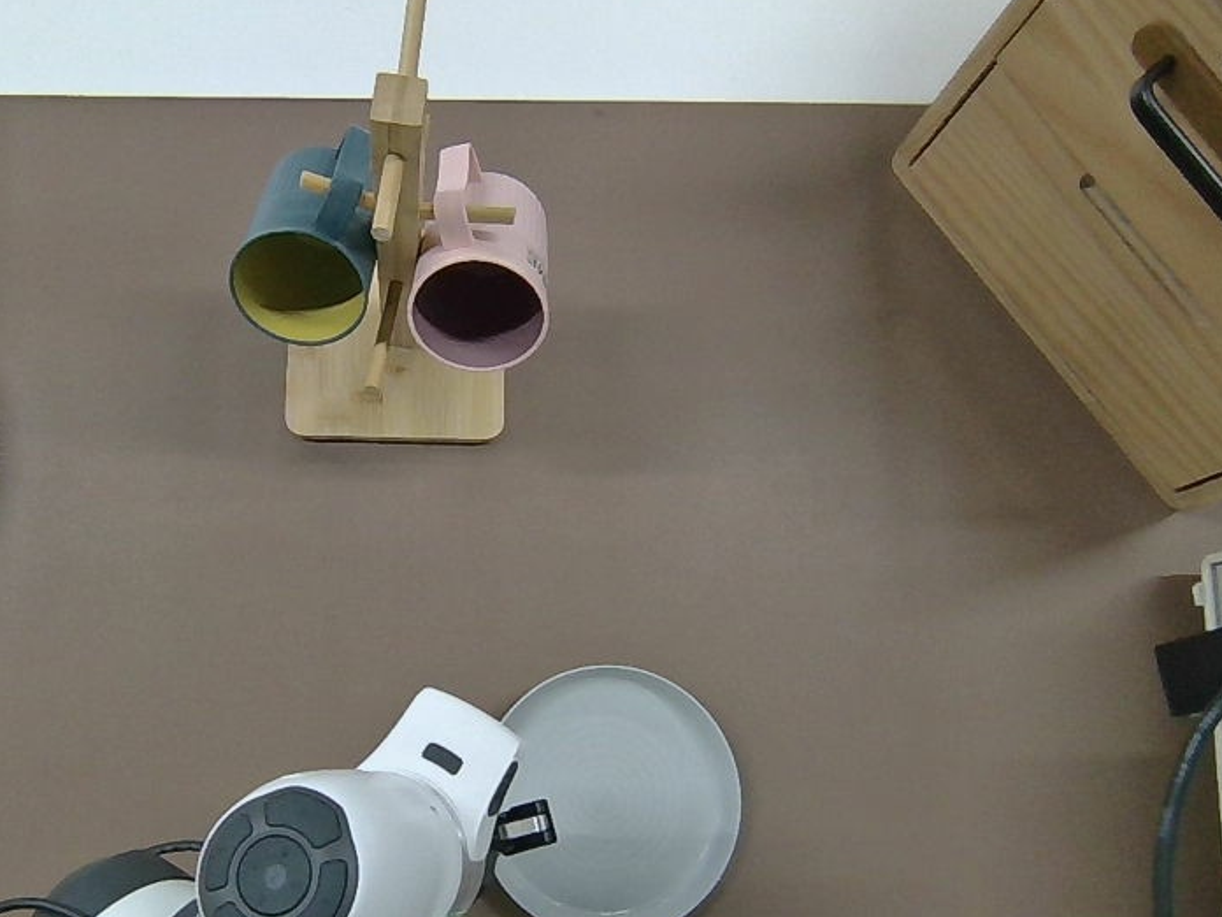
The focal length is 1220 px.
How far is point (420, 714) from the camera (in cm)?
64.6
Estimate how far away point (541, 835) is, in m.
0.731
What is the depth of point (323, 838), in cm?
49.5
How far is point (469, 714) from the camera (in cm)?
64.2
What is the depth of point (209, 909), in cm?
49.6
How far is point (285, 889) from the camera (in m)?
0.490
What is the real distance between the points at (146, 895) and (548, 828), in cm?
26.1
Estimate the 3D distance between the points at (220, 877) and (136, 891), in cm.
9.1
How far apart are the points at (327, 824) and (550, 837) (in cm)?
26.4
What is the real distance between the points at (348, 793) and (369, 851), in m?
0.028
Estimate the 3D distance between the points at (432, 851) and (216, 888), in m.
0.108
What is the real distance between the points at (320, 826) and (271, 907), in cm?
3.7
